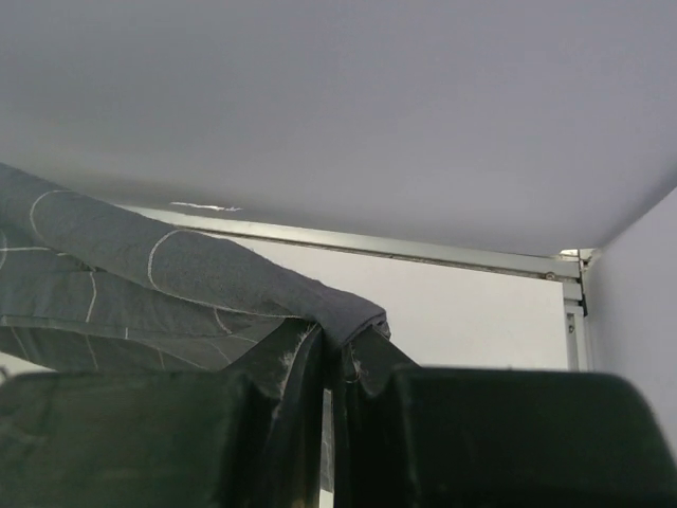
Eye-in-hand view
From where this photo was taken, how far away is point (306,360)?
Roughly 8.2 cm

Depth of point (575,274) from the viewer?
Roughly 51.1 cm

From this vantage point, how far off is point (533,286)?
Roughly 49.1 cm

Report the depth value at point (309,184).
Roughly 46.7 cm

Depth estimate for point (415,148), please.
Roughly 38.7 cm

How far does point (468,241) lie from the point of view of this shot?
Roughly 52.3 cm

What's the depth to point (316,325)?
Roughly 10.6 cm

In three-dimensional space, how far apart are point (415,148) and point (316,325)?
Roughly 31.4 cm

